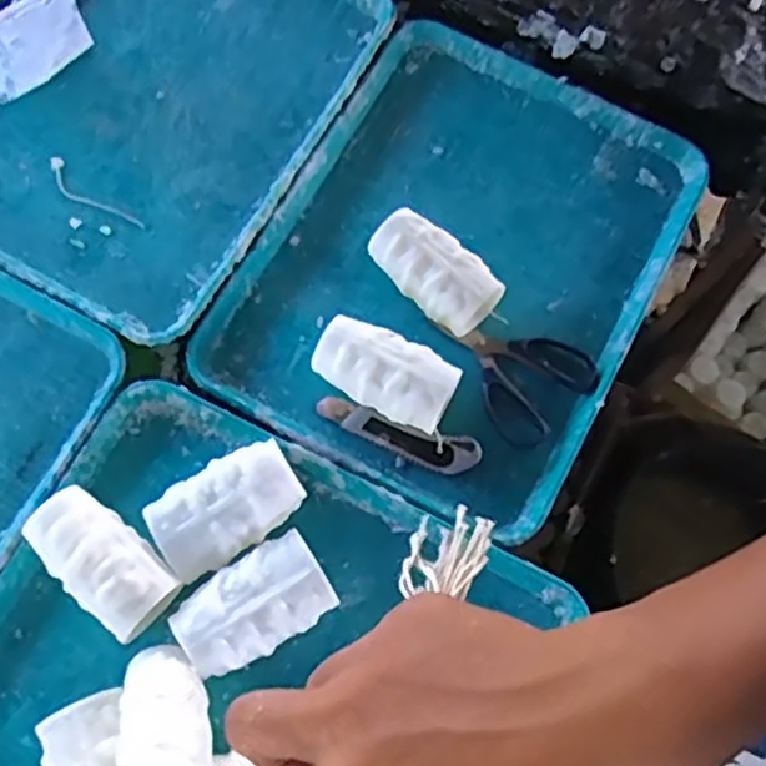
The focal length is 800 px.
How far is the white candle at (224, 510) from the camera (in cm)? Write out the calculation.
Opposite edges: (158, 550), (290, 465)
True size across the view ~ 12.7 cm
Apparent size = sqrt((290 - 158)**2 + (550 - 465)**2) = 157 px
Distance = focal length * true size / apparent size = 800 * 12.7 / 157 = 64.7 cm
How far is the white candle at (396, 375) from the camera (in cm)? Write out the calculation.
Opposite edges: (318, 340), (448, 405)
True size across the view ~ 12.4 cm
Apparent size = sqrt((448 - 318)**2 + (405 - 340)**2) = 145 px
Distance = focal length * true size / apparent size = 800 * 12.4 / 145 = 68.4 cm
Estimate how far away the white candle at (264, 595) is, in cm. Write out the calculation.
Opposite edges: (184, 652), (318, 562)
True size across the view ~ 12.5 cm
Apparent size = sqrt((318 - 184)**2 + (652 - 562)**2) = 161 px
Distance = focal length * true size / apparent size = 800 * 12.5 / 161 = 62.1 cm
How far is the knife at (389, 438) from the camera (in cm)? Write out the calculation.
Opposite edges: (315, 408), (481, 459)
True size across the view ~ 14.8 cm
Apparent size = sqrt((481 - 315)**2 + (459 - 408)**2) = 174 px
Distance = focal length * true size / apparent size = 800 * 14.8 / 174 = 68.0 cm
